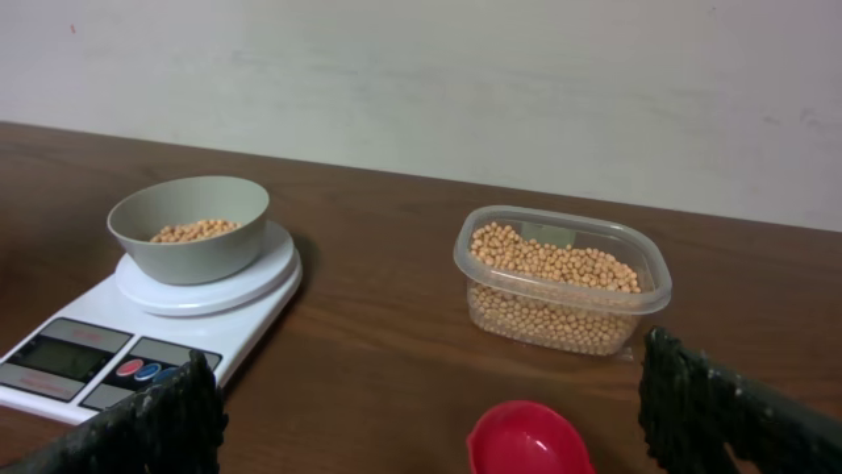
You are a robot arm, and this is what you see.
**Question:** Move the jaws to point at the red scoop: how far each way?
(A) left by 6.4cm / up by 14.7cm
(B) right by 6.4cm / down by 14.7cm
(C) right by 6.4cm / up by 14.7cm
(D) left by 6.4cm / down by 14.7cm
**Answer:** B

**Question:** Distance of the scale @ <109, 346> from the gripper fingertips?
(A) 29.9cm
(B) 43.3cm
(C) 62.8cm
**Answer:** A

**Question:** how much distance between gripper fingers and the bowl @ <182, 202>
(A) 36.7cm
(B) 73.0cm
(C) 145.3cm
**Answer:** A

**Question:** How deep is the red scoop relative to the fingertips, in the gripper's pointing direction?
(A) 5.1cm
(B) 7.5cm
(C) 15.8cm
(D) 10.9cm
**Answer:** D

